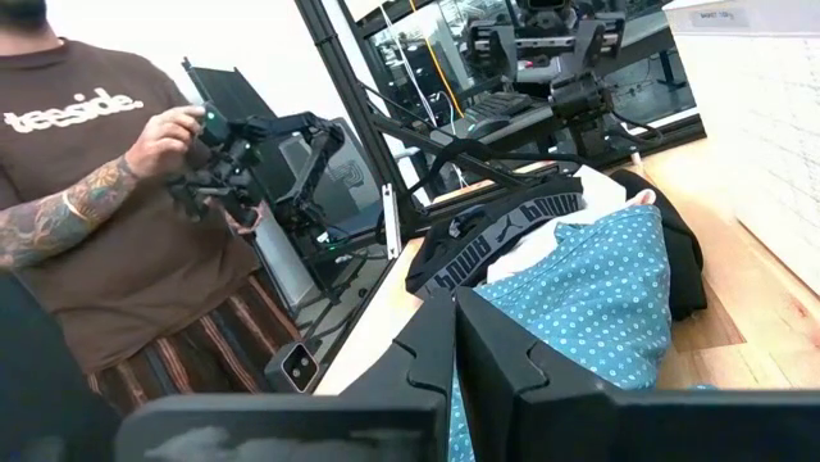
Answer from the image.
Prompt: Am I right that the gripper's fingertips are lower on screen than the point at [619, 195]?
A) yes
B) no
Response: A) yes

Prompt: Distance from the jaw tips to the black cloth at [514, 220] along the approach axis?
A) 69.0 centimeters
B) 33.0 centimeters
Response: B) 33.0 centimeters

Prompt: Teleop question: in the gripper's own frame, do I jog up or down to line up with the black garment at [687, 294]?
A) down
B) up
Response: A) down

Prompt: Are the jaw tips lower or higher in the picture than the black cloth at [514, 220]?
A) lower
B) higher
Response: A) lower

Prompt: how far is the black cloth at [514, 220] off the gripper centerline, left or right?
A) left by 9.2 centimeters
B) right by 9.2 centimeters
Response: B) right by 9.2 centimeters

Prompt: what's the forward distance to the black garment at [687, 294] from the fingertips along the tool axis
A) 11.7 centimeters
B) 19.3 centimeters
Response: B) 19.3 centimeters

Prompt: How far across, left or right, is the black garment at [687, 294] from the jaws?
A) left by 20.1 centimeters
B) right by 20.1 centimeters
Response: B) right by 20.1 centimeters

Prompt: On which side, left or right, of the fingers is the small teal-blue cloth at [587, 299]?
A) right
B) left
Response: A) right

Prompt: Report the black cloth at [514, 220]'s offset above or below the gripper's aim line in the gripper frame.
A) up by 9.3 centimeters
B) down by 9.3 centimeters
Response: B) down by 9.3 centimeters

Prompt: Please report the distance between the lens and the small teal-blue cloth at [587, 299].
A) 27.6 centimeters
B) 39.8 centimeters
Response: A) 27.6 centimeters

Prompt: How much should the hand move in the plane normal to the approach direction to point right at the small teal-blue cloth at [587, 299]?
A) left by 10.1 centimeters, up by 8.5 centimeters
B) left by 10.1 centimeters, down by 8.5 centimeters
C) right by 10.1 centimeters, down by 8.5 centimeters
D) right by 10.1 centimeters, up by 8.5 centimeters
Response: C) right by 10.1 centimeters, down by 8.5 centimeters

